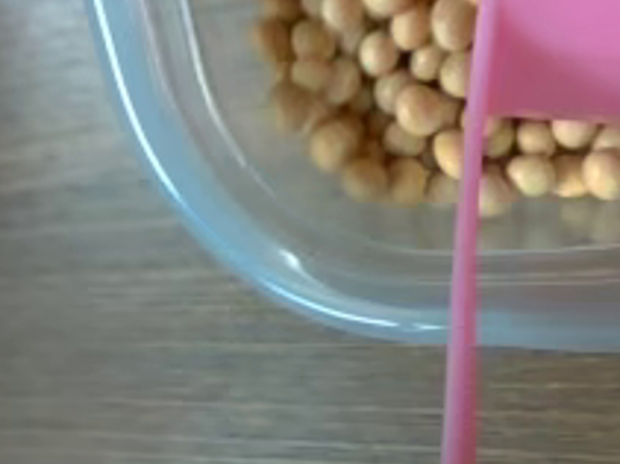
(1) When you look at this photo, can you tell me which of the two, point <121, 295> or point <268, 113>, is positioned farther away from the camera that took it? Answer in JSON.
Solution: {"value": "point <121, 295>"}
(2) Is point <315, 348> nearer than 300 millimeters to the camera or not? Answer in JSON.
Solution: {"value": true}
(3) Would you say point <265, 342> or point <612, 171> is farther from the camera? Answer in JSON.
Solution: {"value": "point <265, 342>"}
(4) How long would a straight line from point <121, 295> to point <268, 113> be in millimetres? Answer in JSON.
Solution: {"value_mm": 103}
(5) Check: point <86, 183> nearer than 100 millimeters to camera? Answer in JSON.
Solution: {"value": false}
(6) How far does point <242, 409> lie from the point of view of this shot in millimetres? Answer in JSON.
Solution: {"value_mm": 218}
